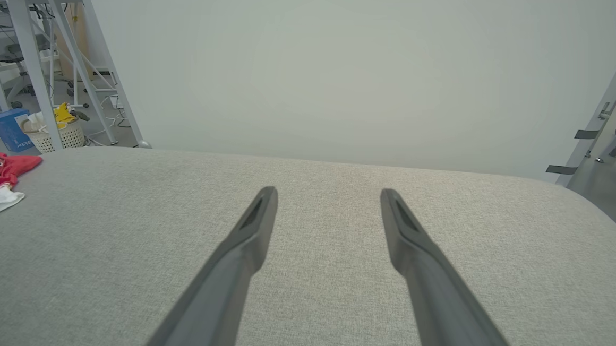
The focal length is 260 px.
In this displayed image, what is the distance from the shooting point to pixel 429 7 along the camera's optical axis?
0.478 m

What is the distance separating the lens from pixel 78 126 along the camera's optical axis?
4.488 ft

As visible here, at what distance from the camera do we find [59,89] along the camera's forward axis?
2239 mm

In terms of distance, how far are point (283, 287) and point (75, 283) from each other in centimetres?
21.2

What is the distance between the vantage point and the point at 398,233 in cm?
8.4

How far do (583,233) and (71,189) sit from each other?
725 millimetres

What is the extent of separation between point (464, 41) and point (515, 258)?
0.424 meters

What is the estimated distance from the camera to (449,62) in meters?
0.519

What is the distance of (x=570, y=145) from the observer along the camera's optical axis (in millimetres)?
542

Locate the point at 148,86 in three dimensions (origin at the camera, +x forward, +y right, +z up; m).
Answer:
(0.733, -0.442, 0.241)

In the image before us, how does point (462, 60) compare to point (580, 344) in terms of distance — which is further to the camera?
point (462, 60)

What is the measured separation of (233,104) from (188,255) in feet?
1.619

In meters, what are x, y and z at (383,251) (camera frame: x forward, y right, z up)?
(0.287, 0.083, -0.087)

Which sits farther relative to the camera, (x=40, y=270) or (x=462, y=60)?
(x=462, y=60)

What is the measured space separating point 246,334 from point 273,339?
0.90 inches

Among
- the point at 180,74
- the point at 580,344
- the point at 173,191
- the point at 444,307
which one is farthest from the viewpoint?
the point at 180,74

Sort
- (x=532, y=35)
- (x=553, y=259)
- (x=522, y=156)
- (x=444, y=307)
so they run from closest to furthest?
(x=444, y=307), (x=553, y=259), (x=532, y=35), (x=522, y=156)

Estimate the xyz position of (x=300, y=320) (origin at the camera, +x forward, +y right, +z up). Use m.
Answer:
(0.229, -0.006, -0.129)

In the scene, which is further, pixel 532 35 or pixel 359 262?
pixel 532 35

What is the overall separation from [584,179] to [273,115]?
4.525 ft

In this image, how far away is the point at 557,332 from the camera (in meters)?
0.207

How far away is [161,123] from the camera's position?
79.6 cm

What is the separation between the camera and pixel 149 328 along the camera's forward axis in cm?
22.8
